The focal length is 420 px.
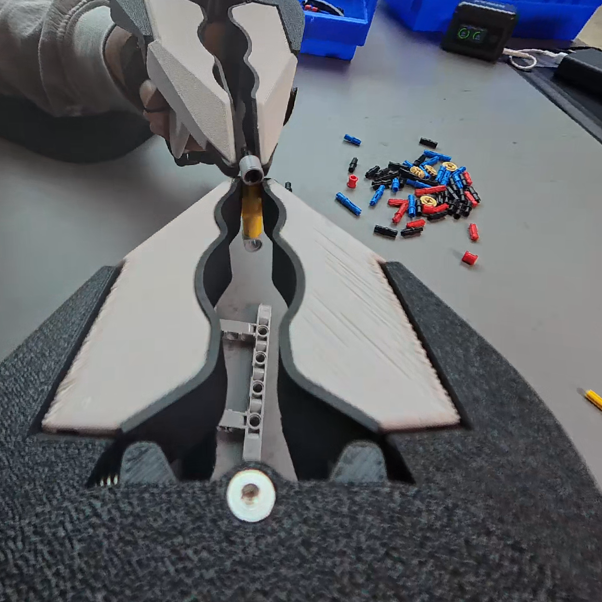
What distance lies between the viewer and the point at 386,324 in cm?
8.5

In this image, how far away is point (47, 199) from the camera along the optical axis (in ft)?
0.89

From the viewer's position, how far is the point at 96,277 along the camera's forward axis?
8.8 cm

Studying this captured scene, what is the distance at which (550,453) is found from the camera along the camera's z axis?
70 millimetres

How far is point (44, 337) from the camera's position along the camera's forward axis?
2.97 inches

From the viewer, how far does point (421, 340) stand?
8.3 cm

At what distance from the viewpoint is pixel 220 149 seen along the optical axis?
139mm

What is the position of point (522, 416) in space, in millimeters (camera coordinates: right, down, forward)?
(33, 16, 73)

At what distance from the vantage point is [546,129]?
0.44 metres

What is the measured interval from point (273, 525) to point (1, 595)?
0.03 metres

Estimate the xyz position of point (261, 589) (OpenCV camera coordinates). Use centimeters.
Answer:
(-0.5, 2.9, 5.0)

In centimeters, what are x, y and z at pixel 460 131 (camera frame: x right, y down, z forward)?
(15.8, -17.6, 41.5)

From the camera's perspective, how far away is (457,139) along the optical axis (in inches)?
15.90
